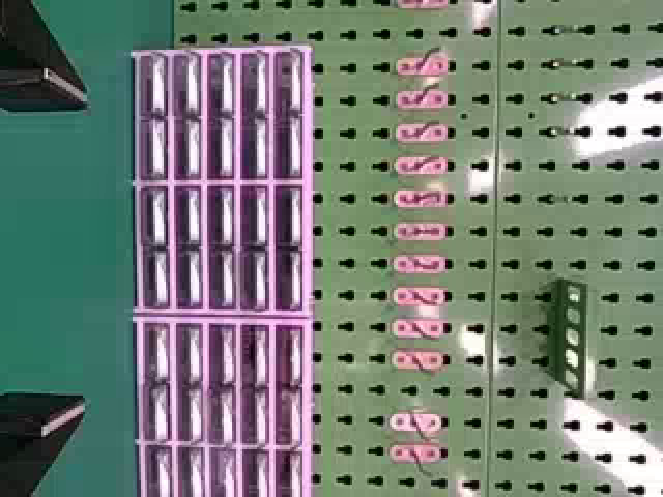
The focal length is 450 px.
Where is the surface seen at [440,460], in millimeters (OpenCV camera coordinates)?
(170, 336, 718)

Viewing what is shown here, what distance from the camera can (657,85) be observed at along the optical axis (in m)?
0.700

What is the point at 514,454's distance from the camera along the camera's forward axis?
72.0 cm

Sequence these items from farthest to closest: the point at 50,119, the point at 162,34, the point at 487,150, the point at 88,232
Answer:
the point at 487,150
the point at 162,34
the point at 88,232
the point at 50,119

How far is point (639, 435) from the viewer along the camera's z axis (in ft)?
2.366

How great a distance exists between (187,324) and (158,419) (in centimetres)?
12.7

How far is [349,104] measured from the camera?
71.9 centimetres

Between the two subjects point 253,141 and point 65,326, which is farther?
point 253,141

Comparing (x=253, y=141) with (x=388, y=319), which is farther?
(x=388, y=319)

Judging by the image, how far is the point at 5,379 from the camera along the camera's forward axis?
317 millimetres

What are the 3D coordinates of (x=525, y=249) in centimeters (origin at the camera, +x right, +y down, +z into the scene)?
(29.3, 0.2, 70.7)

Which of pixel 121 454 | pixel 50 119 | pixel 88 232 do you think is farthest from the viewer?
pixel 121 454

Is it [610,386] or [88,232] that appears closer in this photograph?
[88,232]

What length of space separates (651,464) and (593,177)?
0.452 m

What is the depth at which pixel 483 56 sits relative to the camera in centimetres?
69.4

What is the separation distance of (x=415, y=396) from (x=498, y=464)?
16.9 centimetres

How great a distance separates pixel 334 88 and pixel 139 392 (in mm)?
518

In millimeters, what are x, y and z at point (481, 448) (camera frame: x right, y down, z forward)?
(234, 315, 719)

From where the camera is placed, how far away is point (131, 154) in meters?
0.538

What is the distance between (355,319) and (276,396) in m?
0.200

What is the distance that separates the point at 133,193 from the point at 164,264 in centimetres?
9.8

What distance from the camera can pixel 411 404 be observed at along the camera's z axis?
0.714 metres

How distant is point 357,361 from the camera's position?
2.327ft
